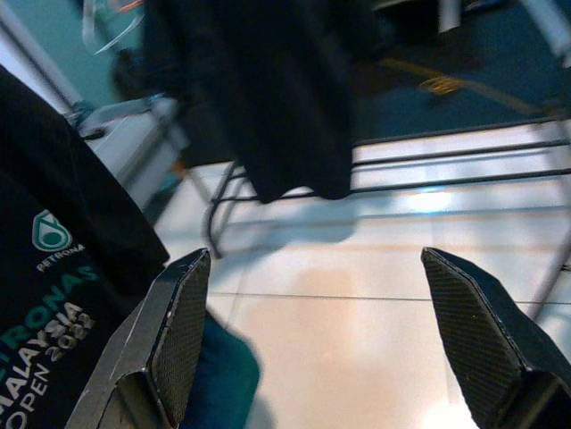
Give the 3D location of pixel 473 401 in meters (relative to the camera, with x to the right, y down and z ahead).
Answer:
(0.042, 0.043, 0.082)

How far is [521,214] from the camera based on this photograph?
93.7cm

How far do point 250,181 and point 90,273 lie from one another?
52.0cm

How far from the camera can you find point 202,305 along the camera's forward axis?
9.8 centimetres

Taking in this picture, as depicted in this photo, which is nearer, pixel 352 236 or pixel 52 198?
pixel 52 198

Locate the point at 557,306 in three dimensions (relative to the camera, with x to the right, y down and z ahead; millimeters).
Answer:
(558, 196, 749)

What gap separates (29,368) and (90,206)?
0.18m

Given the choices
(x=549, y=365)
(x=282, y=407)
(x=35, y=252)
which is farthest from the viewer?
(x=282, y=407)

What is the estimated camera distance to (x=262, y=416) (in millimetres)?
805

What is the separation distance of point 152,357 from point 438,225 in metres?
1.02

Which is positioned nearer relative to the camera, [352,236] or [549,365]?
[549,365]

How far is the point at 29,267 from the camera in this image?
37.4cm

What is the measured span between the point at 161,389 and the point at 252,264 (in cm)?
105.2

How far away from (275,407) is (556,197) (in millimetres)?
875

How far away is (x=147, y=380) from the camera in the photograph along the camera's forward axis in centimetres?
6.8

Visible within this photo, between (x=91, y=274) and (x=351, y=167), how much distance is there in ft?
2.16

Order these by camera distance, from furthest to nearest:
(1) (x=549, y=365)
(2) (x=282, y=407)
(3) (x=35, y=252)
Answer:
(2) (x=282, y=407)
(3) (x=35, y=252)
(1) (x=549, y=365)

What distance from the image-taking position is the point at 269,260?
43.20 inches

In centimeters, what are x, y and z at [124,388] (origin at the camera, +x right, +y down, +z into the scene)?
(-2.9, 3.2, 6.5)

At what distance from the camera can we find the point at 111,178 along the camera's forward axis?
47.0cm

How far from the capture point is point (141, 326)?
74mm

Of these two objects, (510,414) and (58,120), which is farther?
(58,120)

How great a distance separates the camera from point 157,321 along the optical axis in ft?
0.25
